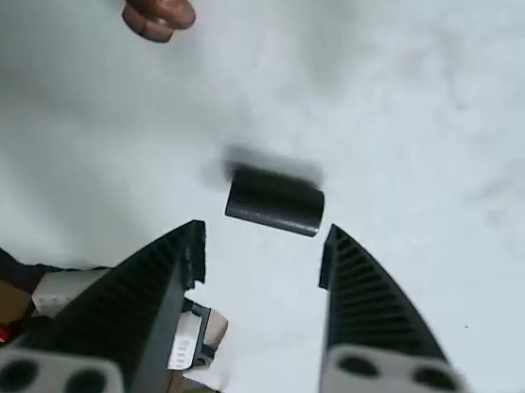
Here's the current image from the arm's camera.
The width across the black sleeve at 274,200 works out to 2.0 centimetres.
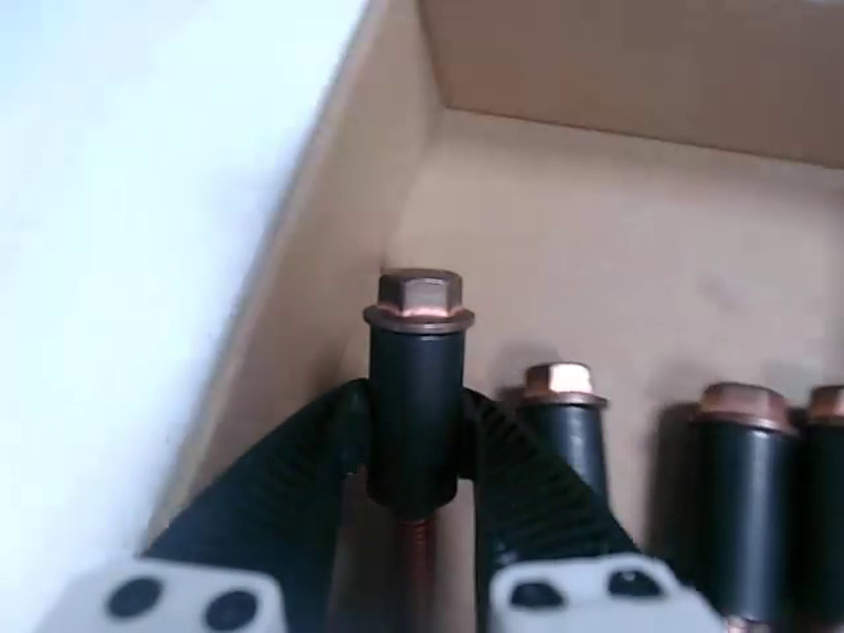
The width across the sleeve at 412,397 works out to 1.9 centimetres.
